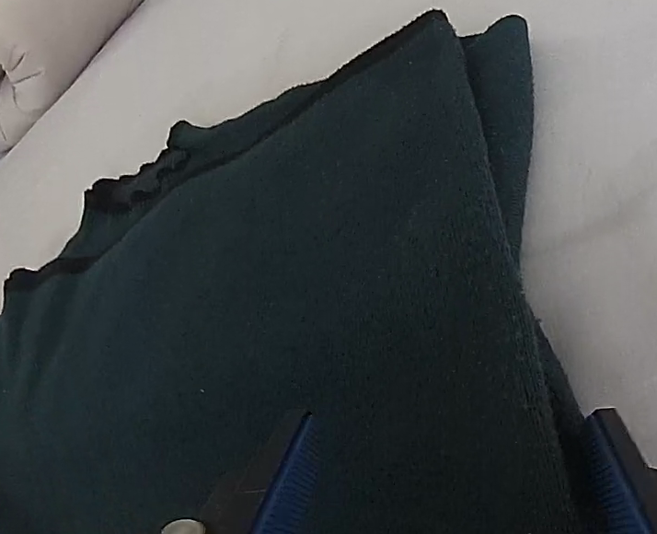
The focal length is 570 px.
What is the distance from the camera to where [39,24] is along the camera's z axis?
95.3 cm

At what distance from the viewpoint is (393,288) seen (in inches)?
6.78

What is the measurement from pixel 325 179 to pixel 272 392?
3.44 inches

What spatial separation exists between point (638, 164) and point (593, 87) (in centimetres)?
5.0

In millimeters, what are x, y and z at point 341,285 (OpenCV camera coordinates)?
(4, 6, 186)

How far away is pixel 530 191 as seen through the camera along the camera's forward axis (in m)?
0.187

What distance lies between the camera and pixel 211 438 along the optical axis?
0.188 metres

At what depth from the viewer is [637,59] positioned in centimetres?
19.6

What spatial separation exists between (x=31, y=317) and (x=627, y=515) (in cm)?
35.4

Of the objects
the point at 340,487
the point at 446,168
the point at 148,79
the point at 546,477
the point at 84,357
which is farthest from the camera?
the point at 148,79

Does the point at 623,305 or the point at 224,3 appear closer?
the point at 623,305

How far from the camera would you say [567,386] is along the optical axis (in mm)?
129

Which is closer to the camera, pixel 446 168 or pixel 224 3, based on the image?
pixel 446 168

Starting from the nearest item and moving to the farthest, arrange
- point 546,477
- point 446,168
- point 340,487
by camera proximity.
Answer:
1. point 546,477
2. point 340,487
3. point 446,168

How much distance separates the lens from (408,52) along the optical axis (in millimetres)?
245

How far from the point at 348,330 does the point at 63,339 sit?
0.198m

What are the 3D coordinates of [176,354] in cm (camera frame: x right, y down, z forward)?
(-6.2, 3.4, 22.3)

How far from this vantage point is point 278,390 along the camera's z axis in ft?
0.587

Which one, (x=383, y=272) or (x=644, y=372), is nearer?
(x=644, y=372)

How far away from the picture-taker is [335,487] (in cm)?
14.7

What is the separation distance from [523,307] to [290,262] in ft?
0.300

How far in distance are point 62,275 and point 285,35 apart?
0.250 m

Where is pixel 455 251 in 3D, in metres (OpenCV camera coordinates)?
(0.037, -0.005, 0.167)
